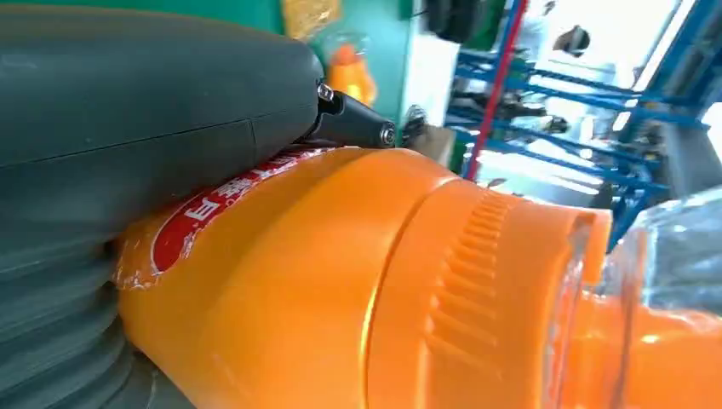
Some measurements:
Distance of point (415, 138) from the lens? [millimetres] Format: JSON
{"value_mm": 1084}
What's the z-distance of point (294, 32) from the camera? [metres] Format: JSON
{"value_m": 0.447}
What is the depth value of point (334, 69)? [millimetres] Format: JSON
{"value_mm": 515}
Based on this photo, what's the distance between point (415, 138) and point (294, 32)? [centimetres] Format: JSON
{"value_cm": 67.7}
